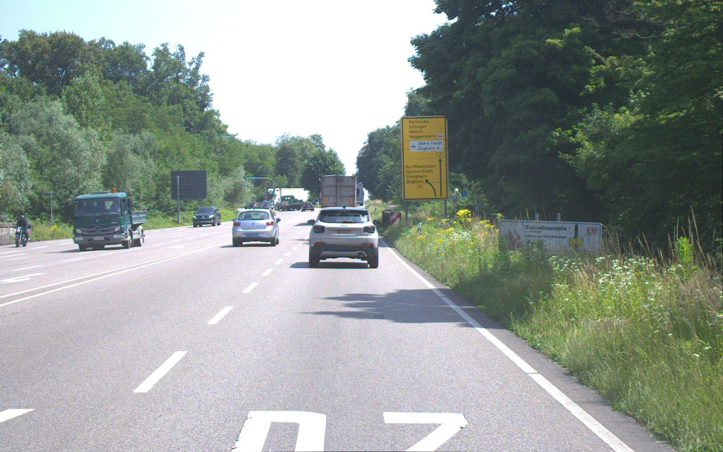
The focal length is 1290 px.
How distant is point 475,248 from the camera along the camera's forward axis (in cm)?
2680

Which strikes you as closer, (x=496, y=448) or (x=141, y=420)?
(x=496, y=448)

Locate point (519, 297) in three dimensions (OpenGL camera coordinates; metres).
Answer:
(2.19, -1.03, -17.56)

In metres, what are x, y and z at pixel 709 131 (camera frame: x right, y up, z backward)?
(9.86, 2.51, -36.30)

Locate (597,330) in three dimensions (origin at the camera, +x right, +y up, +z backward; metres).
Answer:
(2.33, -1.06, -12.61)

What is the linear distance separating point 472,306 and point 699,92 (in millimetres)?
17250

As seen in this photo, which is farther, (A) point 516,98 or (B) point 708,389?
(A) point 516,98

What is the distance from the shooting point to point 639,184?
141 ft

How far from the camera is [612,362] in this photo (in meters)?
11.2

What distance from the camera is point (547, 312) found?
633 inches

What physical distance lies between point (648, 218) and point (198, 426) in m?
37.1

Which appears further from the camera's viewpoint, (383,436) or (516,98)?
(516,98)

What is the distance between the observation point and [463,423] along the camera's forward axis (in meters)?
9.14

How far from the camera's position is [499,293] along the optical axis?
1947 centimetres

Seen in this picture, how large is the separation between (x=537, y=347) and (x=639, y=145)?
2652 cm

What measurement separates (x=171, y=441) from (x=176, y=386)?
2.37m

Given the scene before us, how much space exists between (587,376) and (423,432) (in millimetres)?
3258

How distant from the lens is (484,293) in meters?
21.5

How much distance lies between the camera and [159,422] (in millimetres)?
9064

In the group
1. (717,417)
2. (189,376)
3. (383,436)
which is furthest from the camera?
(189,376)

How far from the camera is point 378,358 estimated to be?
12.9m

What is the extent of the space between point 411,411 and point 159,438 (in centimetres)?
207

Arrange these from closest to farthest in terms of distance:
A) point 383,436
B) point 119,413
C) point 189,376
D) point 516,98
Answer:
point 383,436 → point 119,413 → point 189,376 → point 516,98
